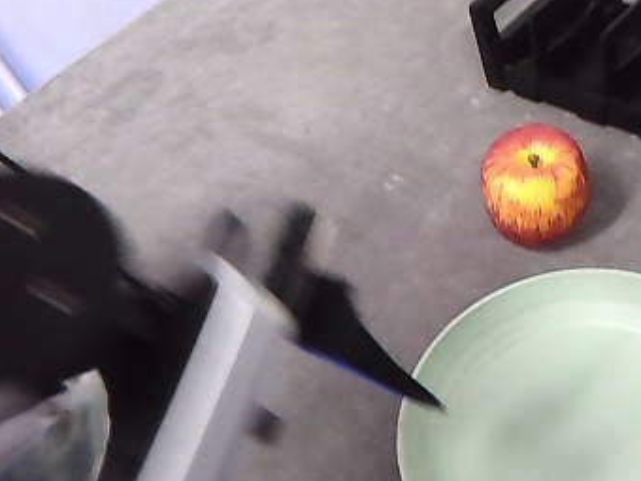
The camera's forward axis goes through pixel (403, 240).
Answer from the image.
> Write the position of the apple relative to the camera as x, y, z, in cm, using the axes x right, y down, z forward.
8.2, -3.2, 52.1
